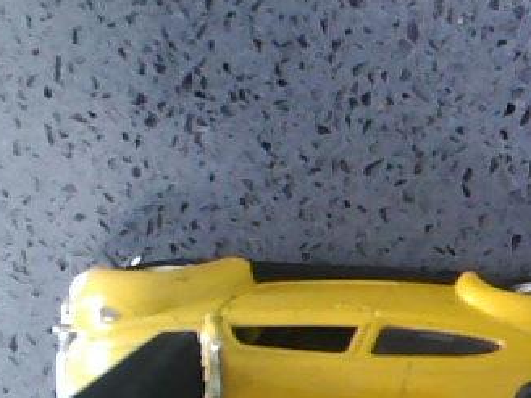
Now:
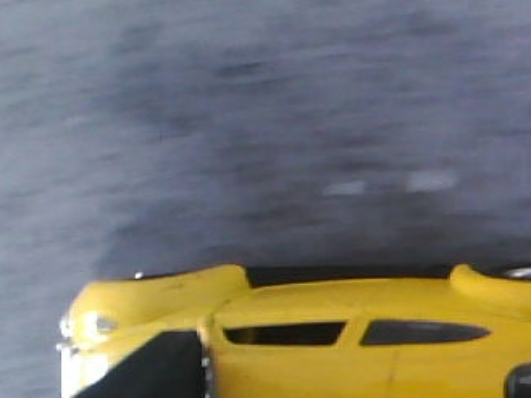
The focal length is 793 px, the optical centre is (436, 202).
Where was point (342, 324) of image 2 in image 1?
moved
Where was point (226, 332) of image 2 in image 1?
moved
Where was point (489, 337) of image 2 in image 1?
moved
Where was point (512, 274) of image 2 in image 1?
moved
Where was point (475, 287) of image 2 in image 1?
moved
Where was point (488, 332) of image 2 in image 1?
moved
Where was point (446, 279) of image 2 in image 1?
moved
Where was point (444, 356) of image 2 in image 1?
moved
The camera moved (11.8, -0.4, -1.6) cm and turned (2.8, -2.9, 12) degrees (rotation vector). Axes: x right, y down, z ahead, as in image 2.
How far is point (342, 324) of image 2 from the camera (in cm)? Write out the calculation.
Match in image 1: it moved, so can't triangulate
Depth ≈ 11.5 cm
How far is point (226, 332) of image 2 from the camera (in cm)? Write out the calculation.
Match in image 1: it moved, so can't triangulate
Depth ≈ 11.4 cm
